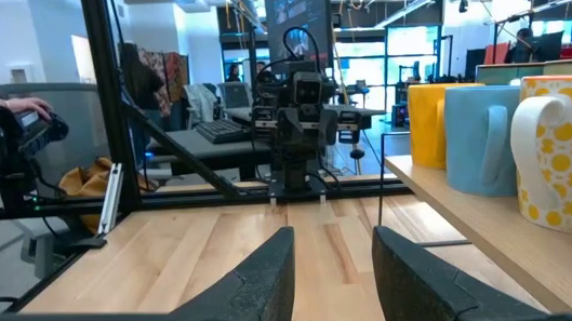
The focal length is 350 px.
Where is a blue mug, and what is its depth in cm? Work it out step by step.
Location: (481, 106)
Endpoints: (482, 87), (482, 195)
Size in pixels = 195 - 87 = 108 px
Real size ~ 9.8 cm
Distance from the camera = focal length * real size / size in pixels = 350 * 9.8 / 108 = 31.8 cm
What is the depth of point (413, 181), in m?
0.381
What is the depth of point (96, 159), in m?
1.483
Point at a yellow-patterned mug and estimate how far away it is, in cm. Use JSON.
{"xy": [556, 123], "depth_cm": 22.0}
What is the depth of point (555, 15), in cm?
482.8
